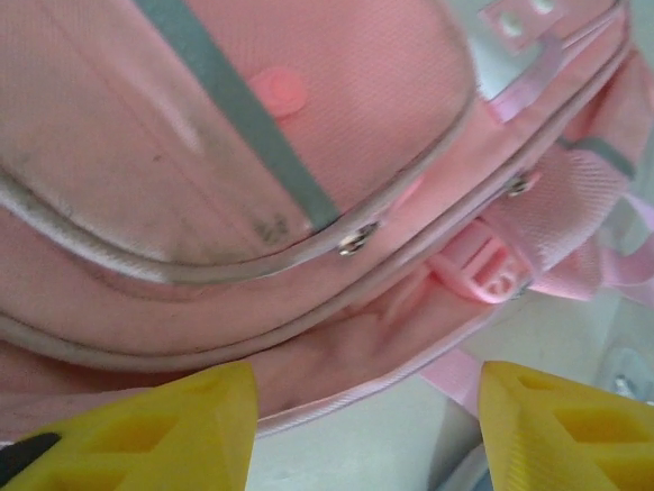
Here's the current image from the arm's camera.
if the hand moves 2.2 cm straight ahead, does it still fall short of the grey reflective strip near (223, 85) yes
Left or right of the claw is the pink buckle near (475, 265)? right
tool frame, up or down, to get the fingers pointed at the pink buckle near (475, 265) down
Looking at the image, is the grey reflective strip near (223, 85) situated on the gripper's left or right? left
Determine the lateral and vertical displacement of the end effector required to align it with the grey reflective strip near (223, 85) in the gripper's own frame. left 36 mm, up 55 mm
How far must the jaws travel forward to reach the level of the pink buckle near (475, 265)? approximately 91 mm
